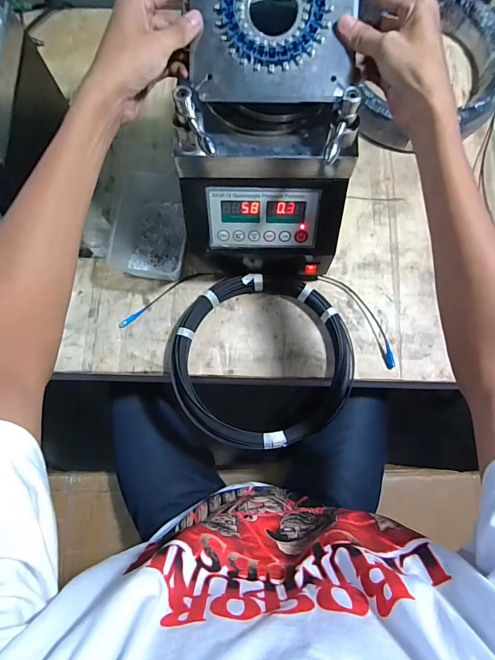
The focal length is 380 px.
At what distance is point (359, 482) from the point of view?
2.066 ft

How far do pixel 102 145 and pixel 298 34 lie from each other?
229 millimetres

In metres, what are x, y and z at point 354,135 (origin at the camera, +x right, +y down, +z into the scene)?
(0.121, -0.218, 0.439)

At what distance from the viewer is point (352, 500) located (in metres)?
0.604

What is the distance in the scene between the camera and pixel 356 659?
187 mm

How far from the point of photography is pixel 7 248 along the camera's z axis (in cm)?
31.2

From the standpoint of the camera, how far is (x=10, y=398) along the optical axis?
0.293m

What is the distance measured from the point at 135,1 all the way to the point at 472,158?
0.623 meters

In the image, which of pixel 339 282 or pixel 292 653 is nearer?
pixel 292 653

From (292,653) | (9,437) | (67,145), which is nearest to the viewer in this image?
(292,653)

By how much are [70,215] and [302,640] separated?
36.2 centimetres

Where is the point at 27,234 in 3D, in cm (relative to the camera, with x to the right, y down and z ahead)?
(-18.3, -7.8, 31.9)

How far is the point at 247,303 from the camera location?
658 millimetres

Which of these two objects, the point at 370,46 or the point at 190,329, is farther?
the point at 190,329

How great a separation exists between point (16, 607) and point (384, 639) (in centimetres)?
20.6

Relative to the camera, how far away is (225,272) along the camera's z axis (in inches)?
26.37

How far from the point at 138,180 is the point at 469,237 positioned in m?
0.546

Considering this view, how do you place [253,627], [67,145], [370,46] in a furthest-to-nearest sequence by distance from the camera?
[370,46] → [67,145] → [253,627]

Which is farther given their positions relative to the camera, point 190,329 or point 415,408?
point 415,408

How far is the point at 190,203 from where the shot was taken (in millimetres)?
520

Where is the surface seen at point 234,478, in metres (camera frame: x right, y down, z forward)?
(-0.024, 0.283, 0.698)

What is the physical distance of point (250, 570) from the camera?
0.306 metres

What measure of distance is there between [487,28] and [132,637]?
1.001m
